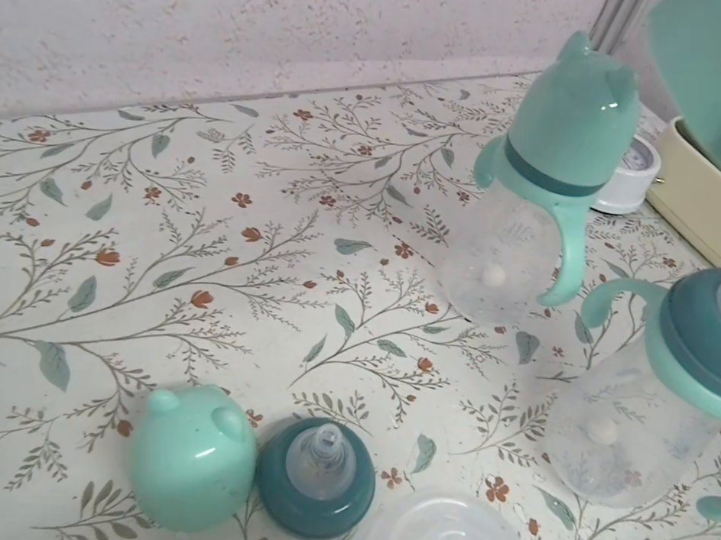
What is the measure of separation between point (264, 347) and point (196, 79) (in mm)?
305

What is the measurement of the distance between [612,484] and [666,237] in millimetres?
317

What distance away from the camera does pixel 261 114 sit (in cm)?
51.4

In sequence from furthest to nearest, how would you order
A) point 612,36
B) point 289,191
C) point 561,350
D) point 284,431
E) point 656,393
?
point 612,36 > point 289,191 > point 561,350 > point 284,431 > point 656,393

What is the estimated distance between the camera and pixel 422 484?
297 millimetres

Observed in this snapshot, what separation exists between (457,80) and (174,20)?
32.4cm

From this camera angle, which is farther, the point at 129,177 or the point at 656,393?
the point at 129,177

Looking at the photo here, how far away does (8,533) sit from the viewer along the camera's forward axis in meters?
0.244

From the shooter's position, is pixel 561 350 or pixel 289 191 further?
pixel 289 191

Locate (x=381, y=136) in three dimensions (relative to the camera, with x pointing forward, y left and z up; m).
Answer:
(0.532, -0.020, 0.122)

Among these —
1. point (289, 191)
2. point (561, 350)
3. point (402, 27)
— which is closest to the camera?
point (561, 350)

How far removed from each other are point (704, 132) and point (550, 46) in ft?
2.221

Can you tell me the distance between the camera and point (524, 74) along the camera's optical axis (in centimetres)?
70.2

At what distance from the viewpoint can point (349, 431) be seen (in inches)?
11.42

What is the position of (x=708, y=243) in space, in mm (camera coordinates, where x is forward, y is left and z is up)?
(516, -352, 23)

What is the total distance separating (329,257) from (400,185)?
11.7 cm

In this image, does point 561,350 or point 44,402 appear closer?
point 44,402

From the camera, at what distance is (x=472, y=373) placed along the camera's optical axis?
360mm

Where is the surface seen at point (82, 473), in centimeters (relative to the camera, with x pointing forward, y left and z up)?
(26.9, 14.8, -10.3)

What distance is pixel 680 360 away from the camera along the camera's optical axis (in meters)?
0.236

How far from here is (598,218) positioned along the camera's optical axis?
51.6 cm

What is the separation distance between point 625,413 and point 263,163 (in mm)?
342

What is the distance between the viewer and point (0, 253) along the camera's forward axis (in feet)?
1.157
